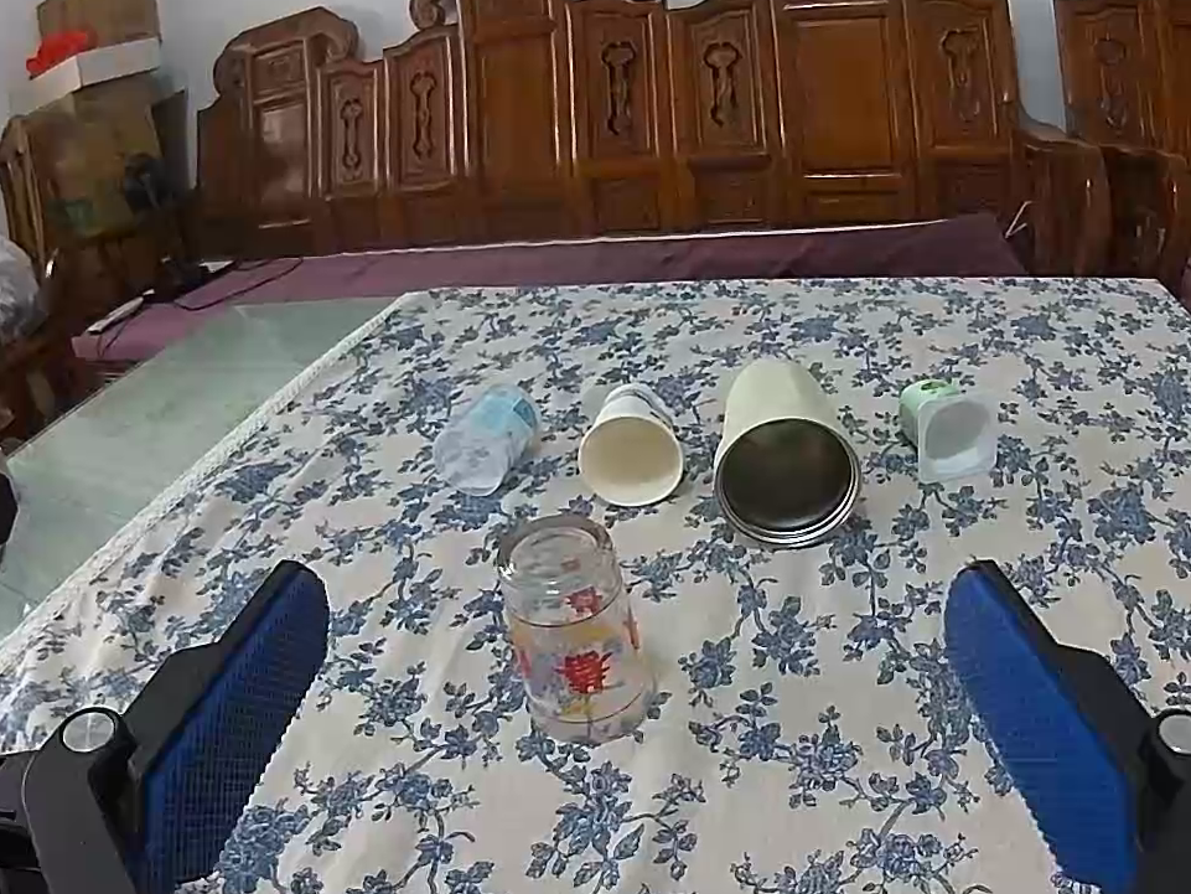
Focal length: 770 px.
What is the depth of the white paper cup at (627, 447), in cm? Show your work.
Real span ~ 7.1 cm
Endpoints: (579, 466), (674, 430)
Span in pixels = sqrt((674 - 579)**2 + (466 - 430)**2) = 102 px
Depth = focal length * real span / span in pixels = 770 * 7.1 / 102 = 53.6 cm
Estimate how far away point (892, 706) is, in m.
0.341
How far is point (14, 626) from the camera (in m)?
0.441
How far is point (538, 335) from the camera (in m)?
0.848
